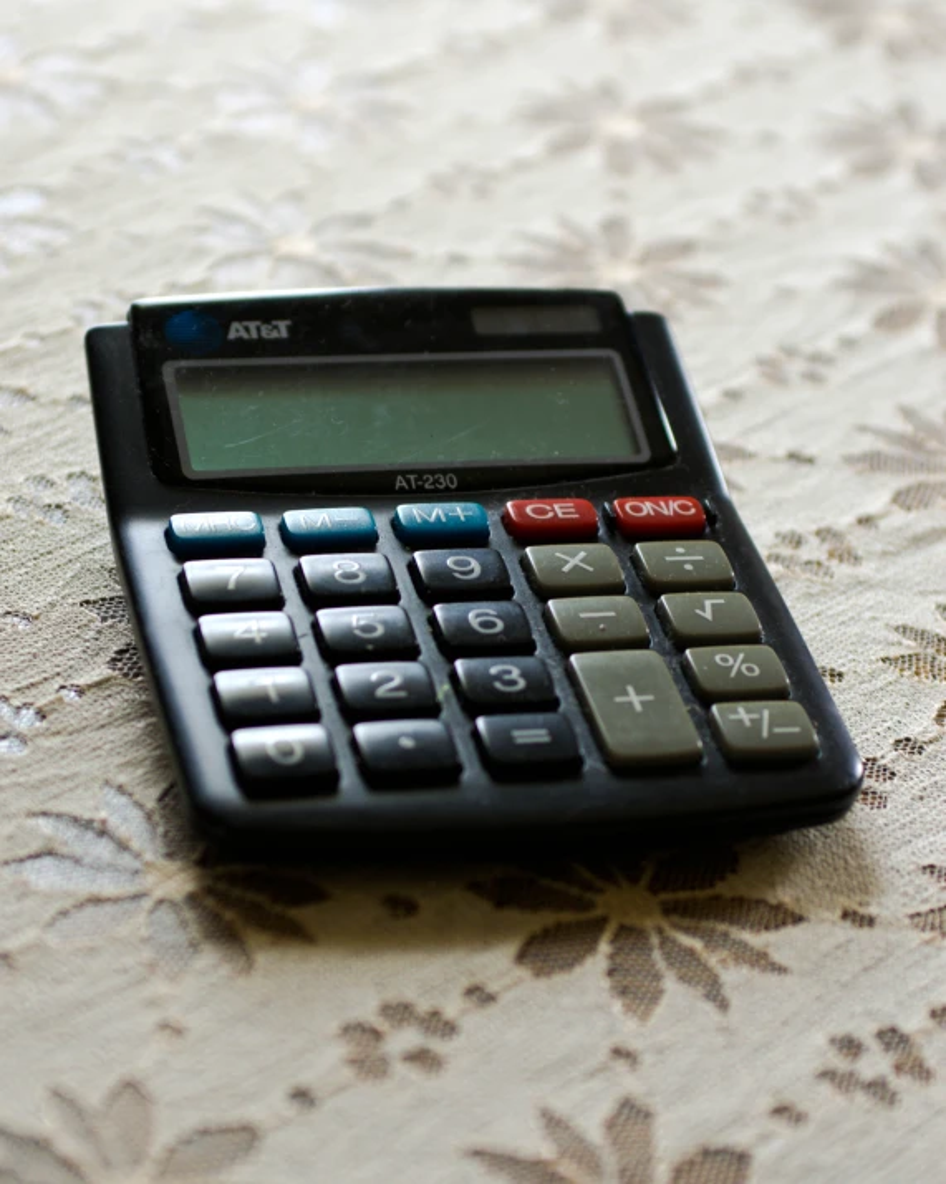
Query: the black calculator seen at column 446, row 573, width
Result: About 10 centimetres.
Query: Camera-to-percent key seen at column 736, row 673 range?
Result: About 35 centimetres.
Query: Measure how far the percent key seen at column 736, row 673 and the black calculator seen at column 446, row 573 are from each other.
Result: About 5 centimetres.
